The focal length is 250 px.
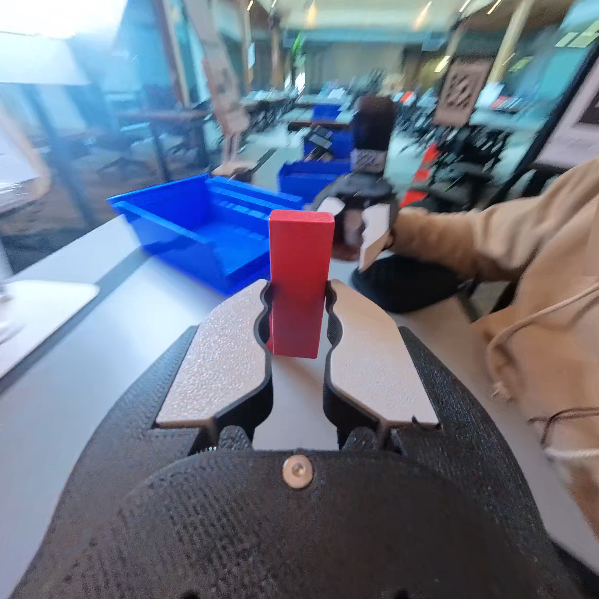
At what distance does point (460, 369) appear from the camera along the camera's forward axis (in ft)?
1.018

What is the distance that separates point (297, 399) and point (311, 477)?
9.36 inches

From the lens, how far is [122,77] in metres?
4.155

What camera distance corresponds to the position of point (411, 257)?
1.544 ft

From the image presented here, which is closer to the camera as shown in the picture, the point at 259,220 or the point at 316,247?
the point at 316,247

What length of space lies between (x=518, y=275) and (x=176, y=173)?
4357mm

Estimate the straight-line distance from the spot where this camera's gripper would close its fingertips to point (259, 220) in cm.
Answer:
43.8

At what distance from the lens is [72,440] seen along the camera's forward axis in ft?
0.779

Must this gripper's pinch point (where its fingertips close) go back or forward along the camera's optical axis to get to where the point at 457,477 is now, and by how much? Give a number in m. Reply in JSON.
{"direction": "back", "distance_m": 0.092}

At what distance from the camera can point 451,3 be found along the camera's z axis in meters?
4.501

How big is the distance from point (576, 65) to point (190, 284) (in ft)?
21.430

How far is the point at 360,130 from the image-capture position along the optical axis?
272 millimetres

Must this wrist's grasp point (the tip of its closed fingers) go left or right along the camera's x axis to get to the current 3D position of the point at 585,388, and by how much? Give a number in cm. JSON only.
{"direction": "right", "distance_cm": 26.1}

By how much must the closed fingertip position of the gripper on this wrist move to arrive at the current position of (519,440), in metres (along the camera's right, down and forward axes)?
(0.216, 0.148, 0.103)

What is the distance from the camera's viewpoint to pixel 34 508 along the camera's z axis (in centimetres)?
19.9

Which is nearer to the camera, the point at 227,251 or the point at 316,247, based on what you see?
the point at 316,247

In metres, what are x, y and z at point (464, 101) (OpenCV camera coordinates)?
(0.904, -1.083, 1.375)

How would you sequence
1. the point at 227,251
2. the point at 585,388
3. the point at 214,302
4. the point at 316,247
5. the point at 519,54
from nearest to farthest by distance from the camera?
the point at 316,247
the point at 585,388
the point at 214,302
the point at 227,251
the point at 519,54

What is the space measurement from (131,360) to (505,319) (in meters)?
0.492

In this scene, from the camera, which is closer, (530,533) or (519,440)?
(530,533)

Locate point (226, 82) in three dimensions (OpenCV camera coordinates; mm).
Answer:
(-300, -887, 1025)

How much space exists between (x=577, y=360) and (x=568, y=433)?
0.226 ft

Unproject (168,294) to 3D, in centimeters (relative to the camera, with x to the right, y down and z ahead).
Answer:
(-21.5, -0.9, 41.2)

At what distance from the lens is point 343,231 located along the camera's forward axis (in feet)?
1.078

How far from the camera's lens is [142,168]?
3801 mm

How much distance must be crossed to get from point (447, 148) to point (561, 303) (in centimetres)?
356.2

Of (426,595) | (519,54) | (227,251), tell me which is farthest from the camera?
(519,54)
